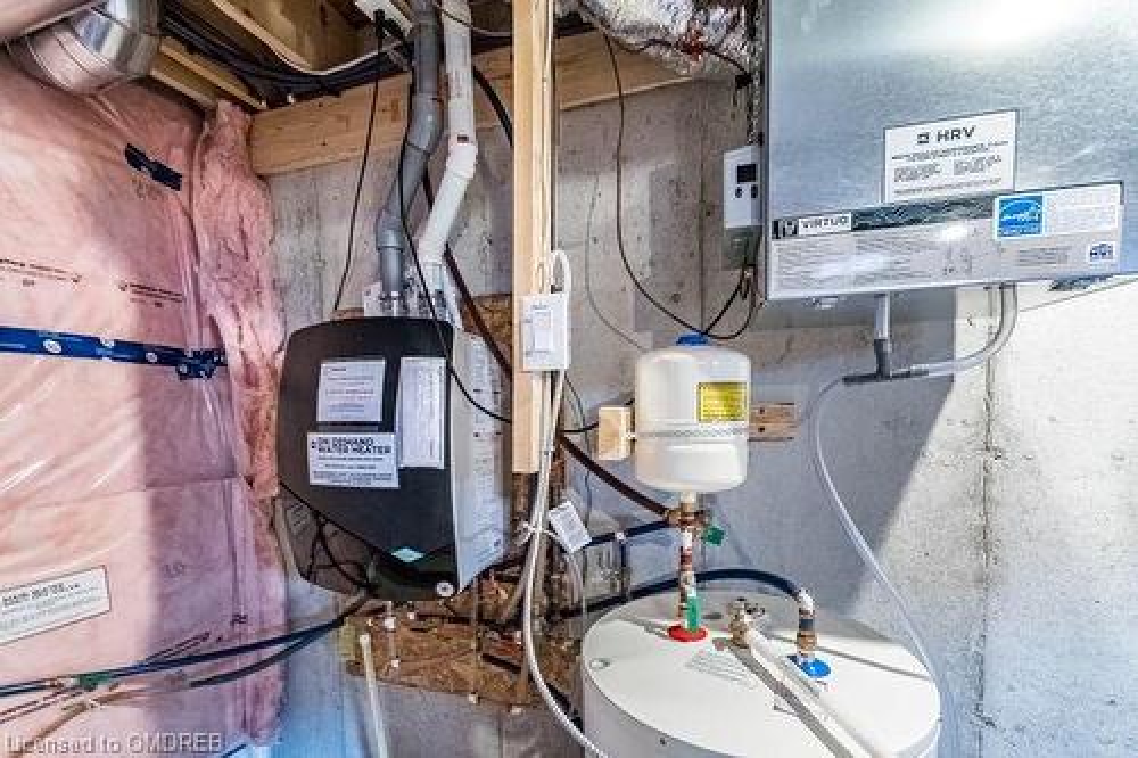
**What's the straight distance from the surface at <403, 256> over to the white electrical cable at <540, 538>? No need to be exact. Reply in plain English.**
It comes to 66cm.

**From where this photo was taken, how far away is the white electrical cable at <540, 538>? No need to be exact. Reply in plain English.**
It's 109cm away.

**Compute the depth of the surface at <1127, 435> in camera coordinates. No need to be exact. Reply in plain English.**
Its depth is about 102cm.

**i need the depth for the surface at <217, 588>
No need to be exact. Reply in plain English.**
I'd say 145cm.

